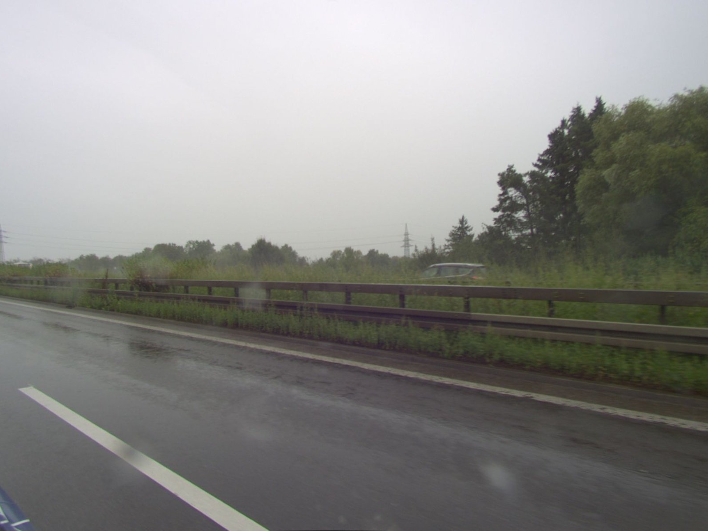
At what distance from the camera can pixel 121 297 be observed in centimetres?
1555

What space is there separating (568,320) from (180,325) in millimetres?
9519

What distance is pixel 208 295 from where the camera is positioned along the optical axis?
1322cm

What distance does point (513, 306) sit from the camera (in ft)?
24.2

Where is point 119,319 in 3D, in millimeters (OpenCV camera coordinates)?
(-7360, 1645, 13532)

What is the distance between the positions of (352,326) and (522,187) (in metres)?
40.5

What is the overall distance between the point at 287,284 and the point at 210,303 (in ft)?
9.35

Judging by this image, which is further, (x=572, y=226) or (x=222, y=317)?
(x=572, y=226)

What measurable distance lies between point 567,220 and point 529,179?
31.5 ft

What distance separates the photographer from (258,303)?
34.5 feet

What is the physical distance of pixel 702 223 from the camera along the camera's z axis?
87.3 feet

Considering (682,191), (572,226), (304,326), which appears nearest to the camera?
(304,326)

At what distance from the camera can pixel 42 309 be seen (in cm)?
1743

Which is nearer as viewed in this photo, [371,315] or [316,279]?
[371,315]

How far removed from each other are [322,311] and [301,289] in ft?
3.28

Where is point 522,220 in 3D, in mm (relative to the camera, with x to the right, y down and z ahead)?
(16111, -4202, 43165)

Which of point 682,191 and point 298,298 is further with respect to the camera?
point 682,191

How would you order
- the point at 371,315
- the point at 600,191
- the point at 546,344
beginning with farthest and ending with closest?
the point at 600,191 > the point at 371,315 > the point at 546,344

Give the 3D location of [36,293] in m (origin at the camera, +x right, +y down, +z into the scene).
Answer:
(-15.98, 1.36, 21.55)

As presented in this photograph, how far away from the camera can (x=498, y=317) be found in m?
6.77

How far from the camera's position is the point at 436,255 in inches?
1377

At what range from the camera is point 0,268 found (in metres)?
28.3

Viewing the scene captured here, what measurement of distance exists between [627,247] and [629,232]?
6.94 m
